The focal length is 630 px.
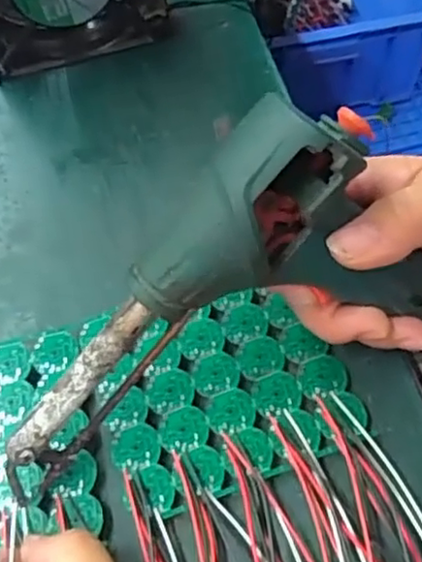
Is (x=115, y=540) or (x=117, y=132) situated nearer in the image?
(x=115, y=540)

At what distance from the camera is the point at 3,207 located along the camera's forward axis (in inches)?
13.78

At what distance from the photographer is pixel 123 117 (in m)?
0.38

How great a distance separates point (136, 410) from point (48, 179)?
14.9cm

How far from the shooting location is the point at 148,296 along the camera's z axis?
0.22 metres

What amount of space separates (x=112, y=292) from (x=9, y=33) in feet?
0.64

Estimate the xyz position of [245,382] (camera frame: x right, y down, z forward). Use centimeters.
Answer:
(1.5, 4.5, 29.1)

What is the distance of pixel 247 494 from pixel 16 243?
6.85 inches

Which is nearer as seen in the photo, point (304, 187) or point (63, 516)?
point (304, 187)

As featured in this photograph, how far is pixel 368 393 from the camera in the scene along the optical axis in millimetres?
295

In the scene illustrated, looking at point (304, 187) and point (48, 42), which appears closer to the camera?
point (304, 187)

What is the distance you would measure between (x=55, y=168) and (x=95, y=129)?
3.6 centimetres

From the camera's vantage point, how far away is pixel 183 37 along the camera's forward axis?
420 mm

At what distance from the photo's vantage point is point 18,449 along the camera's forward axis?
0.24 metres

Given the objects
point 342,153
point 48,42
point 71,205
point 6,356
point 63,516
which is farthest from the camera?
point 48,42

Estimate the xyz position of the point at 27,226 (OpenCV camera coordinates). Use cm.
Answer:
(-10.0, -3.0, 34.2)

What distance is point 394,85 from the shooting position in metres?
1.02

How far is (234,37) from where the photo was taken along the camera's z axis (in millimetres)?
411

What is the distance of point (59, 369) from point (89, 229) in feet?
0.28

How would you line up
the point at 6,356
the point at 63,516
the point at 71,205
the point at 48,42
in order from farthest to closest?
the point at 48,42 → the point at 71,205 → the point at 6,356 → the point at 63,516

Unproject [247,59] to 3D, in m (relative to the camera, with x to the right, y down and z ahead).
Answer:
(0.023, -0.142, 0.396)

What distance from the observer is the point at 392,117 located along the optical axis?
103.7 centimetres

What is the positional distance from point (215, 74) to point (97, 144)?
9.2cm
